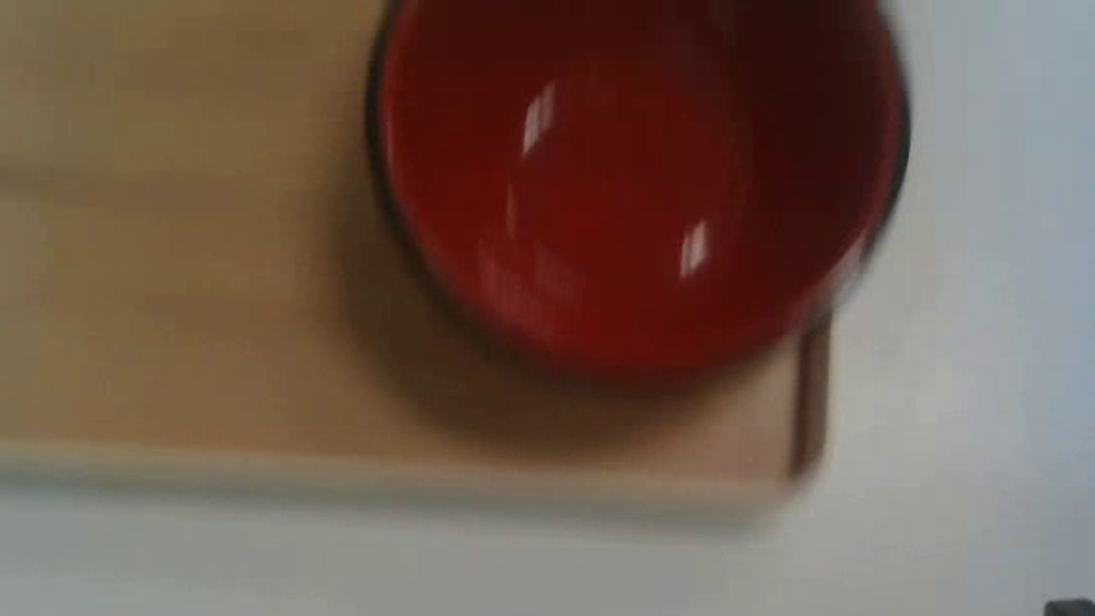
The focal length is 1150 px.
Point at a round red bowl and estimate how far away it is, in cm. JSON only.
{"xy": [639, 185], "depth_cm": 39.1}
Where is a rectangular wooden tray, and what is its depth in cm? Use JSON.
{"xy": [192, 295], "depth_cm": 38.7}
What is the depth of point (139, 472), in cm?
37.9
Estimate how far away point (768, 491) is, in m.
0.39
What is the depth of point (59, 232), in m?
0.39
